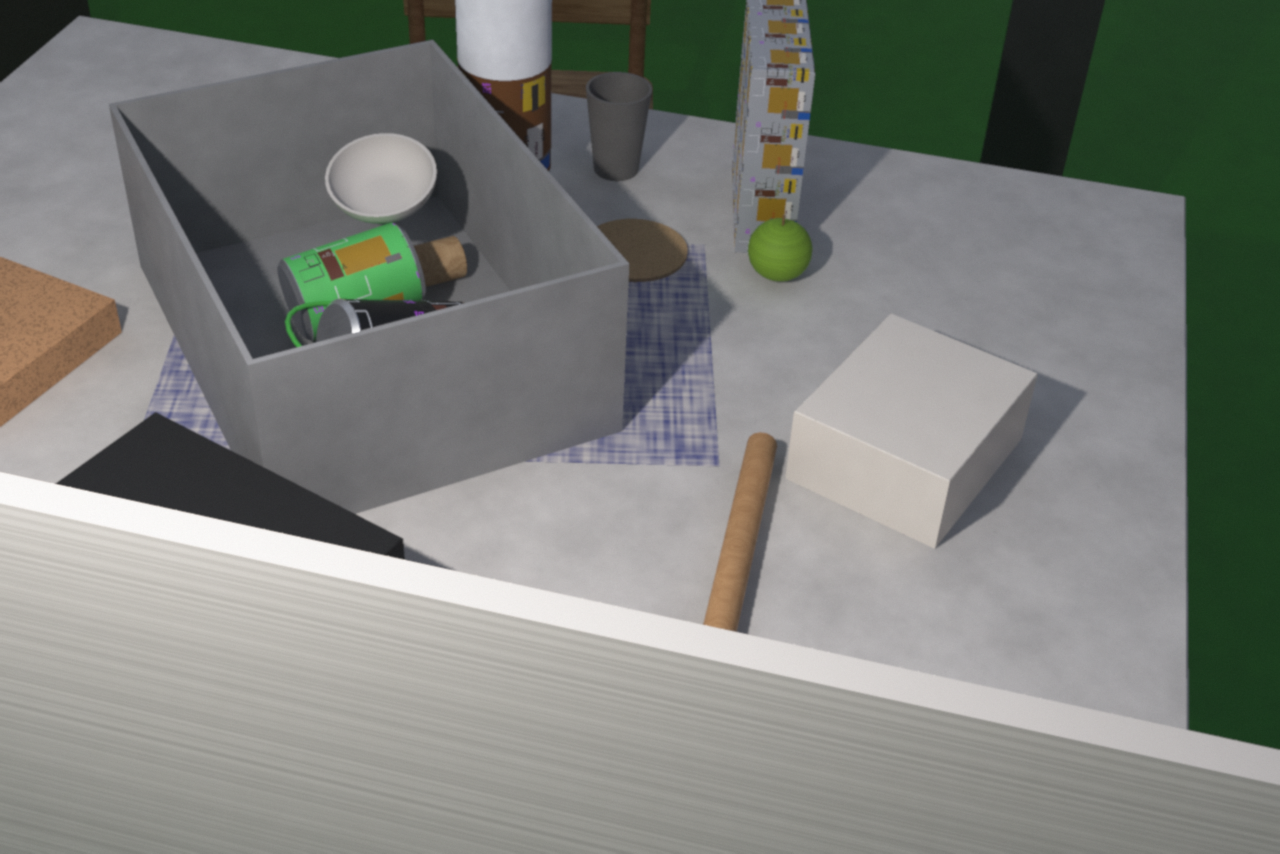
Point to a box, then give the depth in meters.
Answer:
(910, 428), 1.251 meters

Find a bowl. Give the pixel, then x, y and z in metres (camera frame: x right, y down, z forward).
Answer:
[381,178], at (-0.233, -0.224, 1.449)

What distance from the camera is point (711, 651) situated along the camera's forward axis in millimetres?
745

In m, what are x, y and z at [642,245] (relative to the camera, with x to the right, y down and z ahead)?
(0.002, -0.175, 1.549)

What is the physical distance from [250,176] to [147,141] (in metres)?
0.104

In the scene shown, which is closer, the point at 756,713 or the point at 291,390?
the point at 756,713

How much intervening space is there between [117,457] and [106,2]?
3.130 metres

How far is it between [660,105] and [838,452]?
2.536 m

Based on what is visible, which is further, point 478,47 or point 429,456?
point 478,47

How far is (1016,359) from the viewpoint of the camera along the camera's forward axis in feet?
4.733

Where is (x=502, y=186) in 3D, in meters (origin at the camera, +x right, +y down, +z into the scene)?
(-0.122, -0.214, 1.426)

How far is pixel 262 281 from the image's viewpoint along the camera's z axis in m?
1.482

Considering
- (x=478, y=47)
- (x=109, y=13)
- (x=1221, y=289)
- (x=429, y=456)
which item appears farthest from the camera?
(x=109, y=13)

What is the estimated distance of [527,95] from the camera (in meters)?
1.495

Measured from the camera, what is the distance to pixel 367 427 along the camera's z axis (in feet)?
3.968

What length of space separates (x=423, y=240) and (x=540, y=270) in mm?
193

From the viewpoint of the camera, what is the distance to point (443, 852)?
89.8cm

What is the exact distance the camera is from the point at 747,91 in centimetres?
147.0

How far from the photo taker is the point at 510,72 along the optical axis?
57.99 inches
